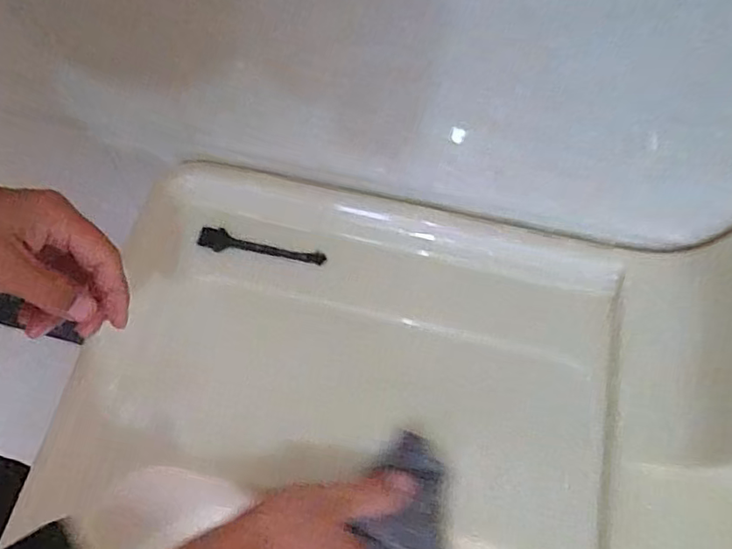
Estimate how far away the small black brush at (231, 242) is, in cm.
51.0
